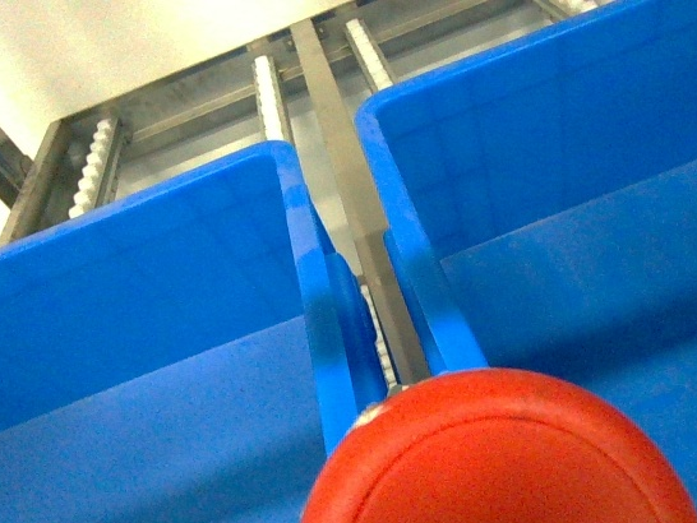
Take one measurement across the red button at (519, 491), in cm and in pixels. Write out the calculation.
Real size ≈ 4.9 cm
Endpoints: (314, 491), (683, 491)
Apparent size = 683 - 314 = 369 px
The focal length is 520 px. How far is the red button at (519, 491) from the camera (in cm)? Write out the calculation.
Depth = focal length × real size / apparent size = 520 × 4.9 / 369 = 6.9 cm
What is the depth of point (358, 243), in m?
0.461
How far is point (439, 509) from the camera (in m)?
0.065
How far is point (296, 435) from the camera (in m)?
0.384
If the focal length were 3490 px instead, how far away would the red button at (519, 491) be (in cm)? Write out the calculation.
Depth = focal length × real size / apparent size = 3490 × 4.9 / 369 = 46.3 cm
